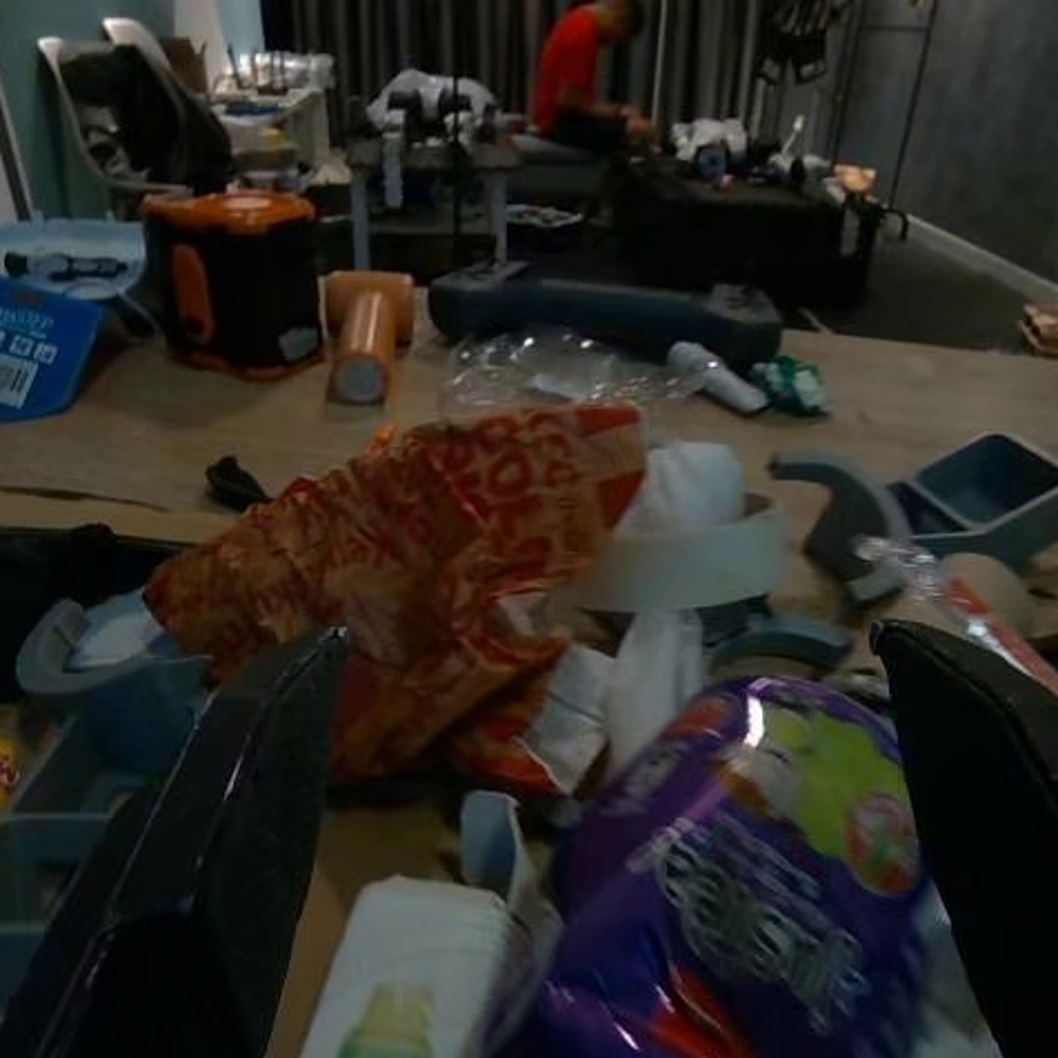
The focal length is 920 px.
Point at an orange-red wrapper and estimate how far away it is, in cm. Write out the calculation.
Location: (421, 545)
Edge pixels: (384, 774), (399, 439)
Span in the image = √((399 − 384)² + (774 − 439)²) = 335 px
Physical span ≈ 8.6 cm
Depth = focal length × physical span ÷ span in the image = 920 × 8.6 ÷ 335 = 23.6 cm
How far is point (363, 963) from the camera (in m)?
0.171
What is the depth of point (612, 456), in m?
0.239
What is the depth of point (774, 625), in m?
0.285
